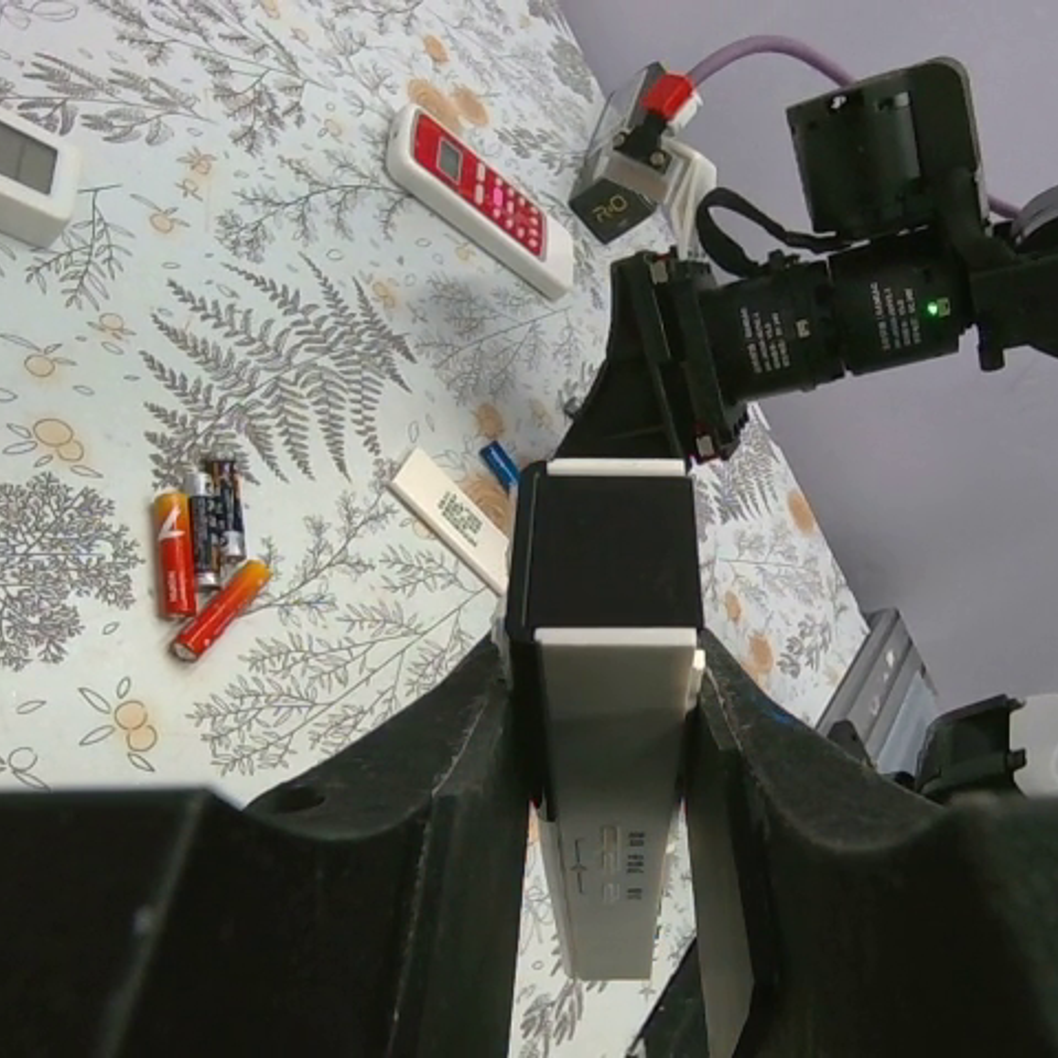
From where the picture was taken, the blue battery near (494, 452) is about 437 millimetres away.
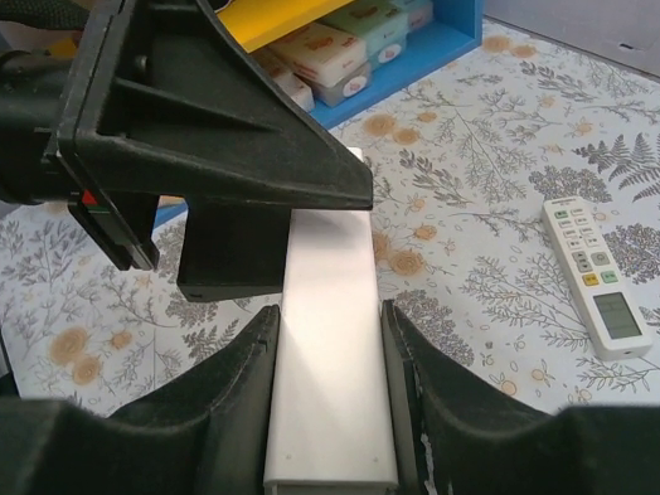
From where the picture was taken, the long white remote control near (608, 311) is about 364 millimetres away.
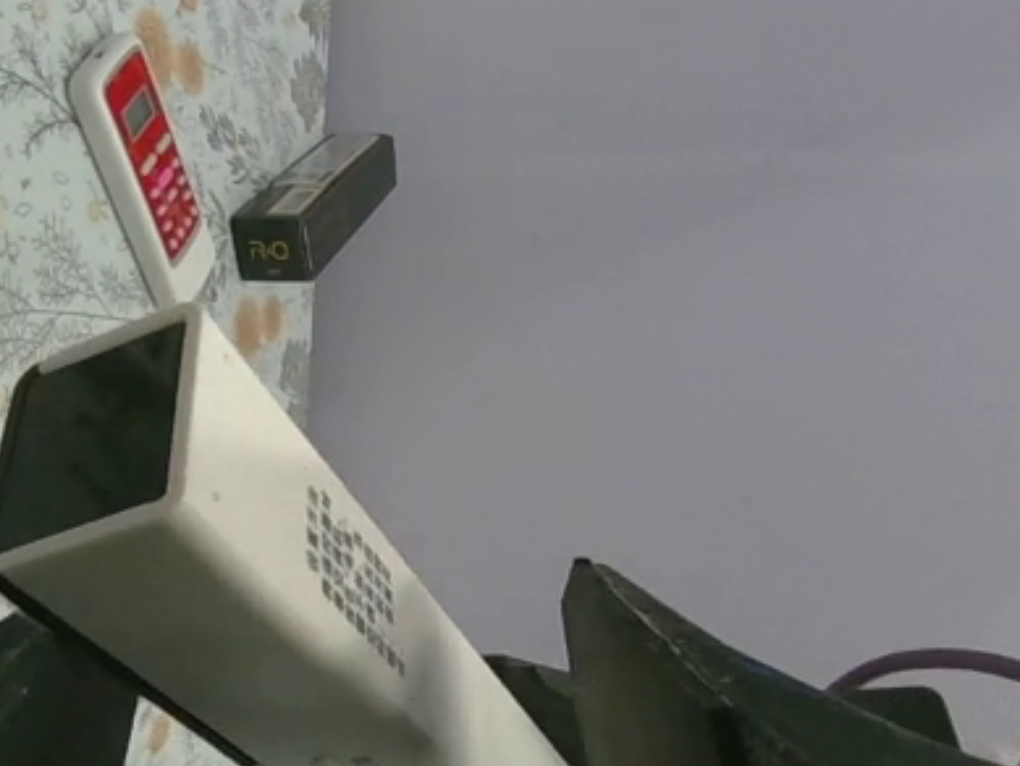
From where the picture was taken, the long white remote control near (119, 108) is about 466 millimetres away.
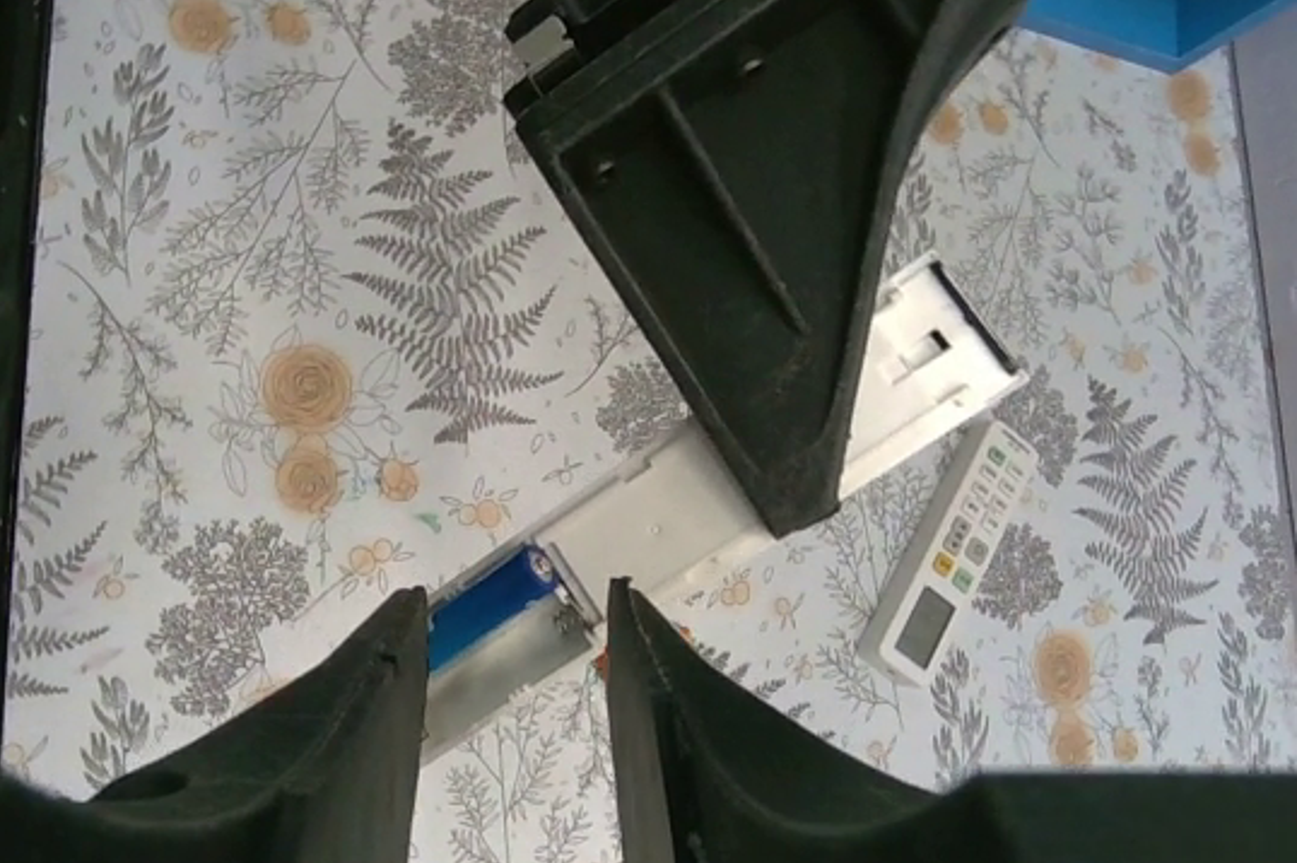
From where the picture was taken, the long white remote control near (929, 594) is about 473 millimetres away.
